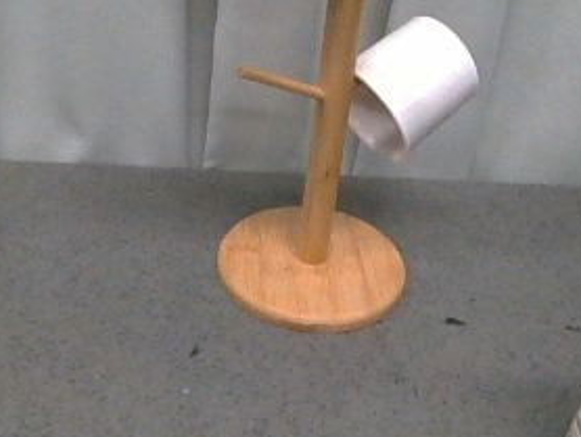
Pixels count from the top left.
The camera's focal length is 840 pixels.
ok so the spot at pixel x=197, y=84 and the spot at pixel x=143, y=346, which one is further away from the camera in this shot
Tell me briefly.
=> The more distant is the spot at pixel x=197, y=84.
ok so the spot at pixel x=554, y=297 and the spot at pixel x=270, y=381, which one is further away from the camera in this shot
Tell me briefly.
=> The more distant is the spot at pixel x=554, y=297.
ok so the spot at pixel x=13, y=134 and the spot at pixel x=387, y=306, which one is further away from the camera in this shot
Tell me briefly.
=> The more distant is the spot at pixel x=13, y=134.
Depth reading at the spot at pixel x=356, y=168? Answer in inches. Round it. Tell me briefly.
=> Looks like 28 inches.
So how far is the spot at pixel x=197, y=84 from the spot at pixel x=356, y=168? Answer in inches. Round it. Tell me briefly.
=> I get 6 inches.
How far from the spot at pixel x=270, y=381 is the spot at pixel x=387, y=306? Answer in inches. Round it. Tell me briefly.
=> 4 inches or so.
